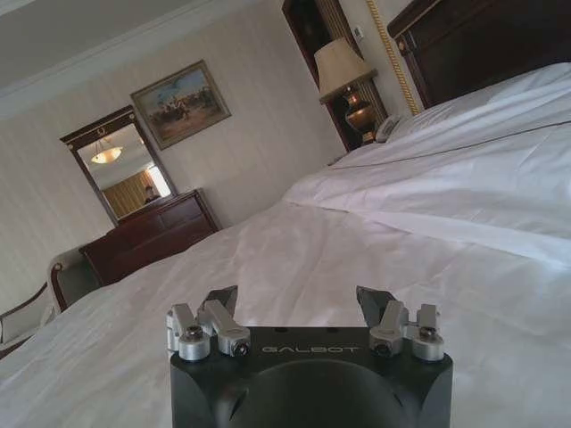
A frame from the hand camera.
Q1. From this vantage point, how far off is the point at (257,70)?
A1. 358.0cm

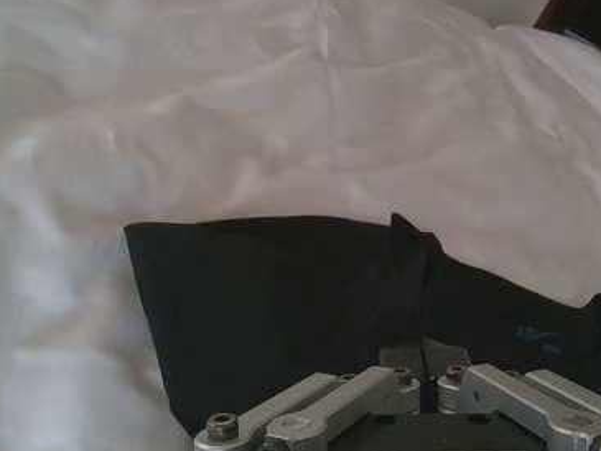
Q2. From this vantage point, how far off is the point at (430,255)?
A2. 43.2cm

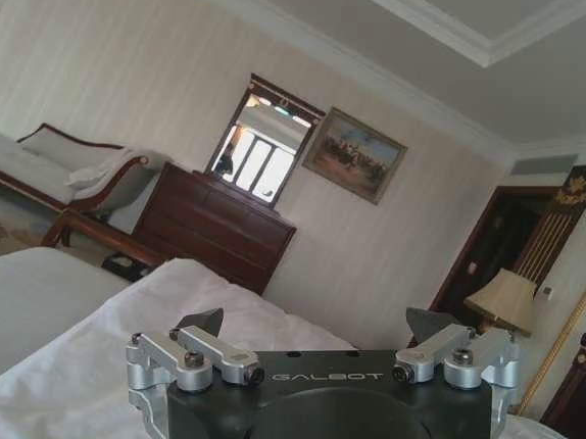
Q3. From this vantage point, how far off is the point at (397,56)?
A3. 327.5cm

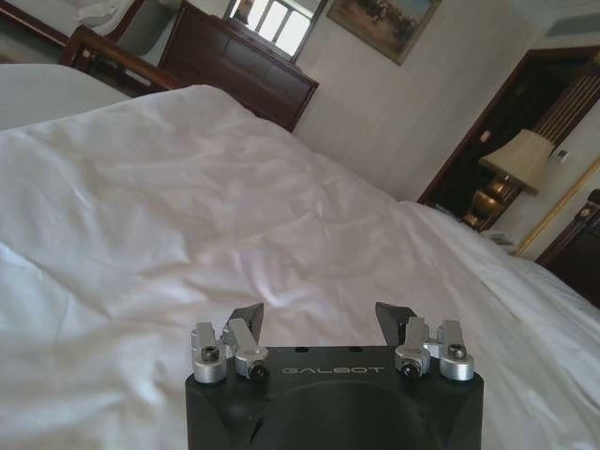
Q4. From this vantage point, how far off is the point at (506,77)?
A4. 347.9cm

